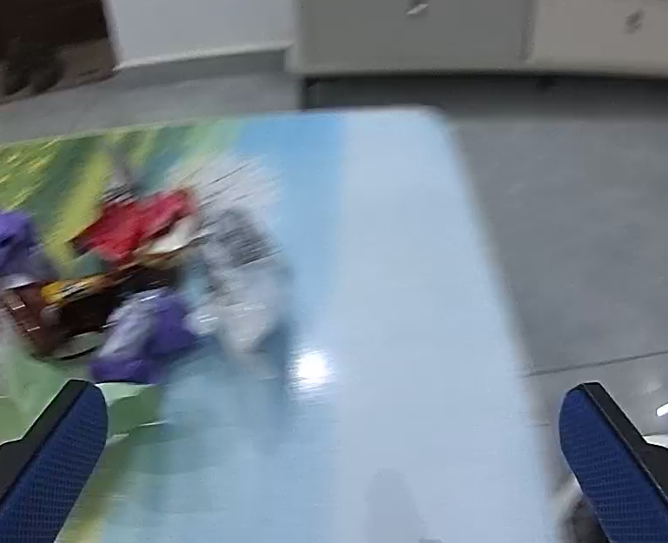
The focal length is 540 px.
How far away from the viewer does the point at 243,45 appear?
1.574 meters

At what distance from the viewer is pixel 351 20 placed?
122.7 cm

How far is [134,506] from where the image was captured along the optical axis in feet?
0.711

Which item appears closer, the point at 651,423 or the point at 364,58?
the point at 651,423

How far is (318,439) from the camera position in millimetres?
241

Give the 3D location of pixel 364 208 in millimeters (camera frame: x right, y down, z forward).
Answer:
(21, -43, 360)

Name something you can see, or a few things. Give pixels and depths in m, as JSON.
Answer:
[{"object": "TV cabinet", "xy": [539, 23], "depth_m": 1.232}, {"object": "table", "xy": [392, 248], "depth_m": 0.330}]

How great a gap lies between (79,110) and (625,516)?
183.9cm

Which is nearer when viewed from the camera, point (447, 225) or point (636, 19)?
point (447, 225)

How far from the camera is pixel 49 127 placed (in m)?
1.520

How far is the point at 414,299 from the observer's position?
29.9 cm

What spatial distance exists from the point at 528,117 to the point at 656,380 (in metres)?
0.854

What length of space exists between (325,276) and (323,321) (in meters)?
0.034

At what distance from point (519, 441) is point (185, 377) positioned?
0.556ft

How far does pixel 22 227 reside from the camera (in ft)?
0.944

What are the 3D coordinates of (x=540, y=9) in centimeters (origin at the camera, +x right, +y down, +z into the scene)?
(54.4, -67.6, 120.3)

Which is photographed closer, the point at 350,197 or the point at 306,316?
the point at 306,316

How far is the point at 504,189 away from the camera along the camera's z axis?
112.5 cm
